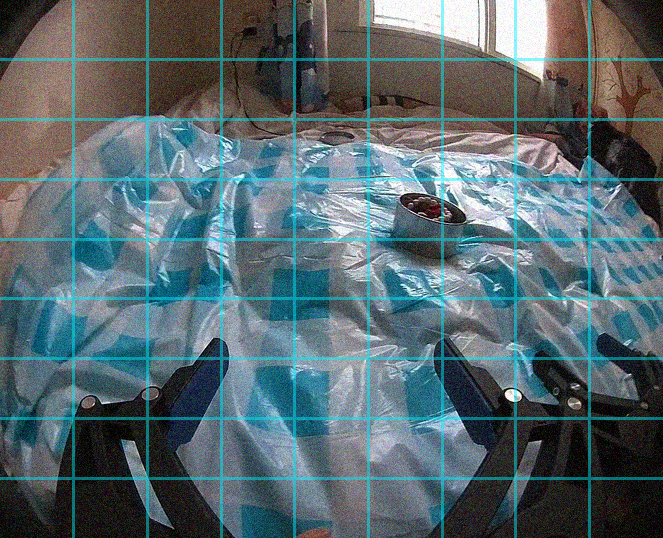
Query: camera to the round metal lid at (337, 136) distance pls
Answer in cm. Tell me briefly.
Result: Close to 68.8 cm.
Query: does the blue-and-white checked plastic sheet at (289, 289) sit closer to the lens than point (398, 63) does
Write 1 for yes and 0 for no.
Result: 1
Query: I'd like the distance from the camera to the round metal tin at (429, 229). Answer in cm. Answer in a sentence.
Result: It's 28.7 cm away.
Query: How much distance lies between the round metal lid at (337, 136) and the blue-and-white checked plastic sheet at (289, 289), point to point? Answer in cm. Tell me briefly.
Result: Close to 61.0 cm.
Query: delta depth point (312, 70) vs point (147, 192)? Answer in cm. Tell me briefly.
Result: About 43.2 cm further away.
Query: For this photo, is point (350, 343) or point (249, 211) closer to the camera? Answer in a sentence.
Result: Point (350, 343) is closer.
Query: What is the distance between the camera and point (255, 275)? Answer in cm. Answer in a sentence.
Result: Point (255, 275) sits about 26.2 cm away.
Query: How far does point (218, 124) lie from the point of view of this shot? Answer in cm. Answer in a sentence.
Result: The depth is 61.4 cm.
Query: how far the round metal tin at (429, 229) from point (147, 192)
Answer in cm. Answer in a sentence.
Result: I get 37.6 cm.
